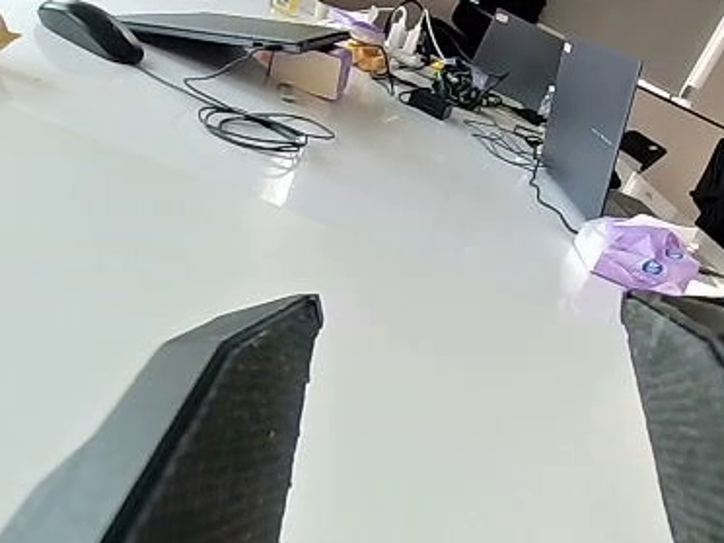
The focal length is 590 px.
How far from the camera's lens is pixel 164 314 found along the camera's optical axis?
324mm

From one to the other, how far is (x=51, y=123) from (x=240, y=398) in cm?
45.9

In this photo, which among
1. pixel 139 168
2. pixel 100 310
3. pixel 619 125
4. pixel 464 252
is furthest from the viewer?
pixel 619 125

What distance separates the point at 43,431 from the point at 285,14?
1.27 meters

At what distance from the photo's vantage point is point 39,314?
0.964ft

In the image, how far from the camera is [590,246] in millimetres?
662

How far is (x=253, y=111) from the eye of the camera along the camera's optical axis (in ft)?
2.24

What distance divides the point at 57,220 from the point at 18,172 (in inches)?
2.21

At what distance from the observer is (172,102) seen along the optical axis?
1.984ft

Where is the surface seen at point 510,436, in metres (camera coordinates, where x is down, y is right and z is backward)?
(0.097, 0.087, -0.334)

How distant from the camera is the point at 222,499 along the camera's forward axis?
70 mm

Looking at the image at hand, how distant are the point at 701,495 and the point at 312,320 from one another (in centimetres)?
6.2

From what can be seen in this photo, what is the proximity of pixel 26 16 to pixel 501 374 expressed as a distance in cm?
59.8

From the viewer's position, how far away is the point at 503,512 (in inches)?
11.04

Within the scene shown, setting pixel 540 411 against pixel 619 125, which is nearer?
pixel 540 411

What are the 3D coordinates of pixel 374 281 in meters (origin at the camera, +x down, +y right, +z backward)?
(0.007, 0.010, -0.438)

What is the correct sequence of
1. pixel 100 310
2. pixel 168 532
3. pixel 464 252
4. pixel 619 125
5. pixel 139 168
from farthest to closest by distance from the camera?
pixel 619 125
pixel 464 252
pixel 139 168
pixel 100 310
pixel 168 532

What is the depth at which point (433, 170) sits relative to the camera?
30.30 inches

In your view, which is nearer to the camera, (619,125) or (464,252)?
(464,252)

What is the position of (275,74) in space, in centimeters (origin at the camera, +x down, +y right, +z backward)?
(-27.1, -11.6, -84.4)

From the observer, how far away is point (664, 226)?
64.1 cm

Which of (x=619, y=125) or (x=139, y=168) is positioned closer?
(x=139, y=168)

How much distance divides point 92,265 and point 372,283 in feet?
0.58
